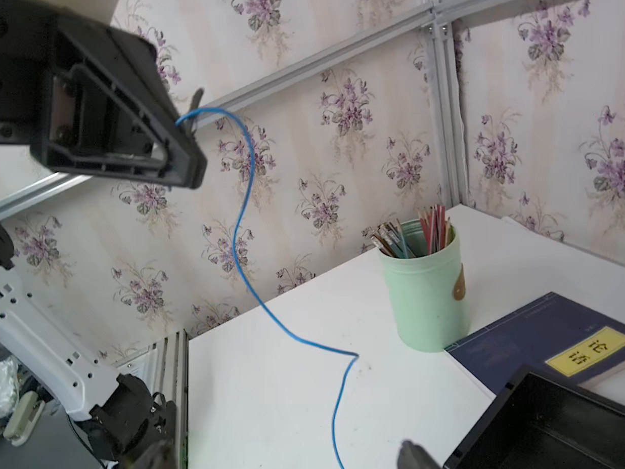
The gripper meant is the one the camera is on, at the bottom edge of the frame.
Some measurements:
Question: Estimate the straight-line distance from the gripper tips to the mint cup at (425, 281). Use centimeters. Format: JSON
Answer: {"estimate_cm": 40.2}

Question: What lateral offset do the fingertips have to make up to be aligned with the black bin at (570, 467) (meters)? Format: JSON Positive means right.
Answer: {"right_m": 0.285}

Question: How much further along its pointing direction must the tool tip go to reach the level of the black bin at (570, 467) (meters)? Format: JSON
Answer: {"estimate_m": 0.158}

